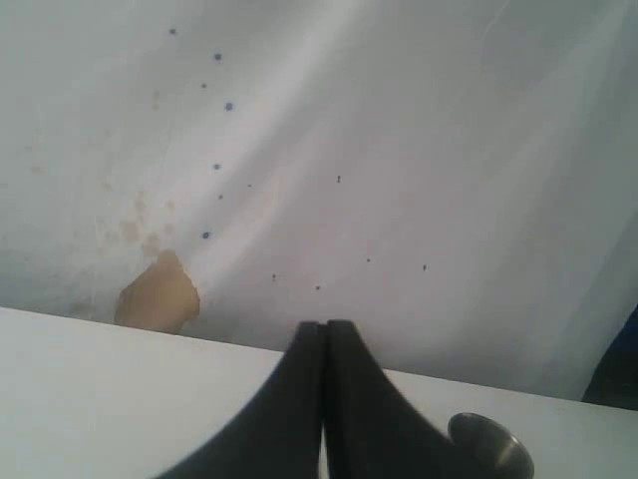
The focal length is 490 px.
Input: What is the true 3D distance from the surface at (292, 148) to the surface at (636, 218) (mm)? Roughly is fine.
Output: My estimate is 589 millimeters.
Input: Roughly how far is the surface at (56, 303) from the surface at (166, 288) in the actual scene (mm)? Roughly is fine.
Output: About 156 millimeters apart.
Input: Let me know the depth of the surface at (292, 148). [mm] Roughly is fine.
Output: 686 millimeters.
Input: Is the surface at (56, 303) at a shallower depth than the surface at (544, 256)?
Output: Yes
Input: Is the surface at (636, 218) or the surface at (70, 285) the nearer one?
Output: The surface at (70, 285) sits closer.
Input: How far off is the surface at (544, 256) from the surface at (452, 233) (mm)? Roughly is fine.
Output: 177 millimeters
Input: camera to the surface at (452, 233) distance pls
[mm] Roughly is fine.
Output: 785 millimeters, roughly.
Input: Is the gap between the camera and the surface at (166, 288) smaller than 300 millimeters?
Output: No
